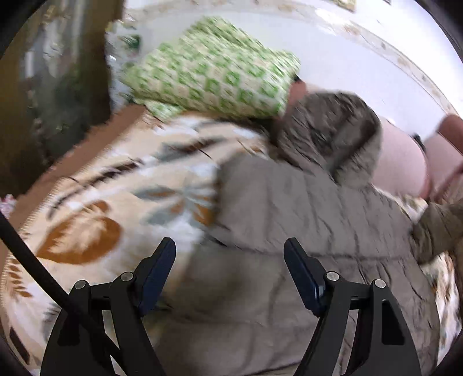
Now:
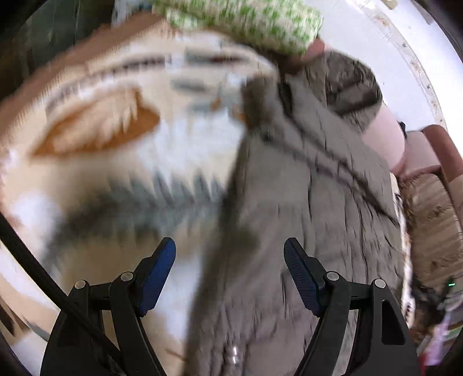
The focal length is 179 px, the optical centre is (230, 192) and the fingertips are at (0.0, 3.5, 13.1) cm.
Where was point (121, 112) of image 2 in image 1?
[93, 227]
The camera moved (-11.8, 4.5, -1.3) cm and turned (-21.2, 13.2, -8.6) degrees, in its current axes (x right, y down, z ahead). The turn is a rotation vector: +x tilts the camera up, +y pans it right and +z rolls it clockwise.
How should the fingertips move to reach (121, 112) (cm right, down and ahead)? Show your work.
Same point in image 1: (93, 227)
Lens distortion: too large to triangulate
Depth by eye ≈ 16.5 cm
Right of the camera ≈ -12.7 cm
Down from the camera ≈ -9.5 cm
From the fingertips = (right, down, depth) − fingertips = (-12.7, -9.5, 16.5) − (0.0, 3.5, 13.1) = (-12.7, -13.0, 3.4) cm
If I closed now, would that point be between the fingertips? no
